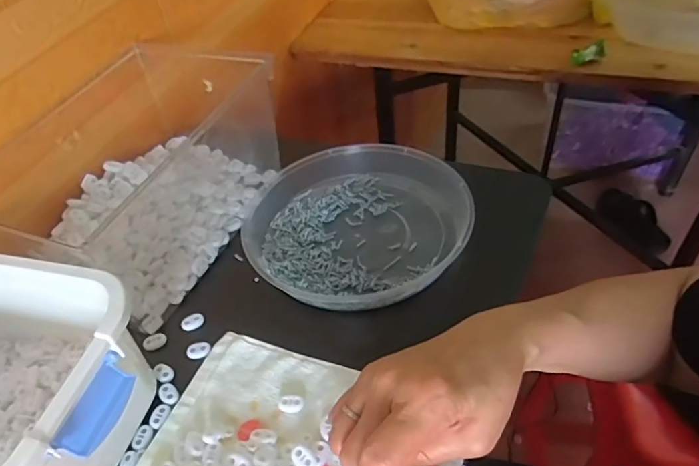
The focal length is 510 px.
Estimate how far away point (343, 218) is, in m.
0.517
